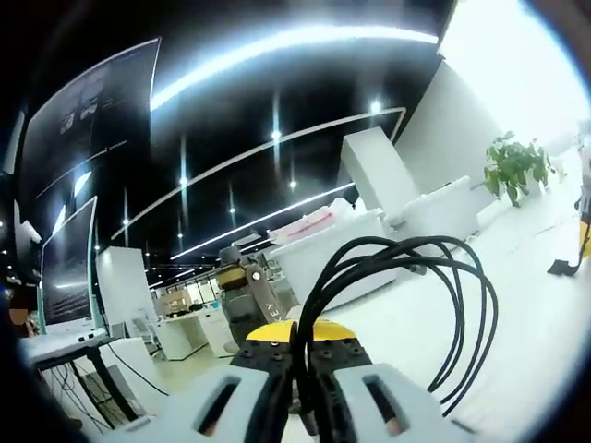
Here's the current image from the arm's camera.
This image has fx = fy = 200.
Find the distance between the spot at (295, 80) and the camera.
Approximately 195.8 centimeters.
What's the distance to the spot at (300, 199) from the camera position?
Approximately 525.1 centimeters.
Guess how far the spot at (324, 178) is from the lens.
Approximately 472.2 centimeters.
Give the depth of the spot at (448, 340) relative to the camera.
Approximately 18.6 centimeters.
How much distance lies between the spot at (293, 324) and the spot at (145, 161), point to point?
Approximately 326.9 centimeters.
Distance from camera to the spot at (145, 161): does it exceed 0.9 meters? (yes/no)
Yes.
